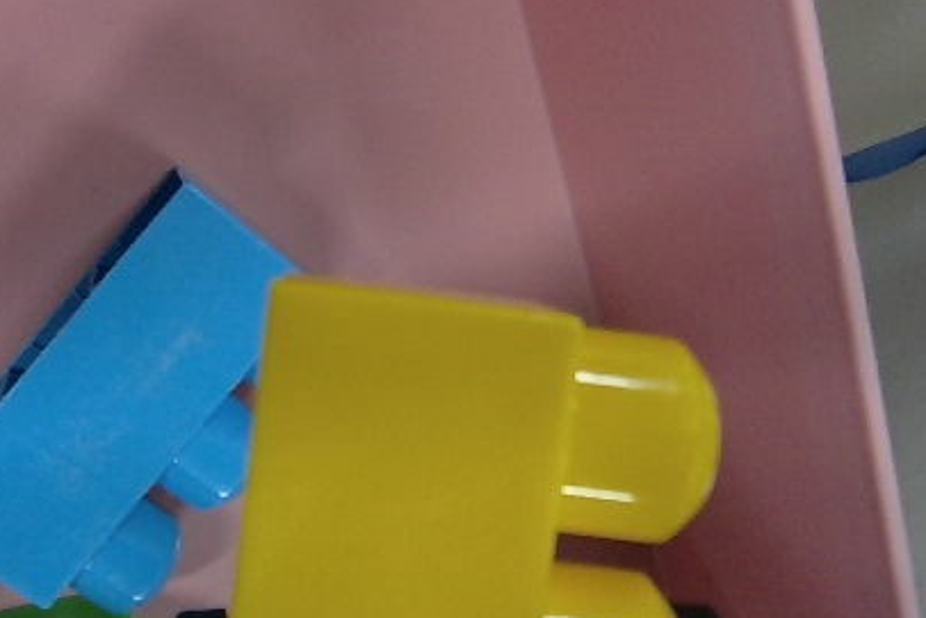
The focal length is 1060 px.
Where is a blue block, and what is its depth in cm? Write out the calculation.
Position in the image: (117, 409)
Opposite edges: (0, 580), (271, 247)
Size in the image = √((271 − 0)² + (580 − 247)²) = 429 px
True size ≈ 9.5 cm
Distance from the camera = focal length × true size ÷ size in the image = 1060 × 9.5 ÷ 429 = 23.5 cm
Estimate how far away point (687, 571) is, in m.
0.308
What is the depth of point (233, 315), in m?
0.233
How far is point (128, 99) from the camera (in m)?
0.252
